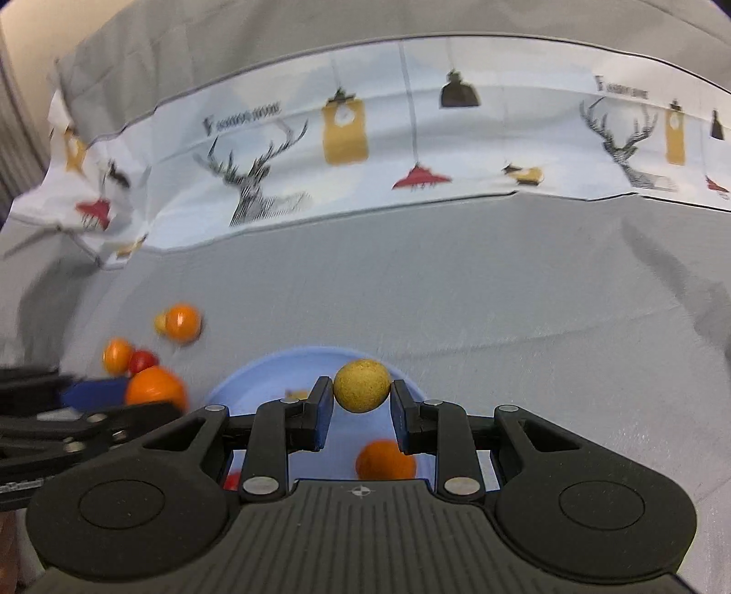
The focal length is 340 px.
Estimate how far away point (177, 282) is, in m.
0.386
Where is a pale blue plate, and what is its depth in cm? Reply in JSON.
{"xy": [265, 380], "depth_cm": 26.3}
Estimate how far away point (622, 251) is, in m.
0.295
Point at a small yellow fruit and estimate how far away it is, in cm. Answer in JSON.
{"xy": [361, 384], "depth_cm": 13.7}
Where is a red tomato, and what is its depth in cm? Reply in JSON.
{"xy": [143, 359], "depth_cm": 28.8}
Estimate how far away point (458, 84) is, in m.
0.394
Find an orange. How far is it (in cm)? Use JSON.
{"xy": [379, 460], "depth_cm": 19.0}
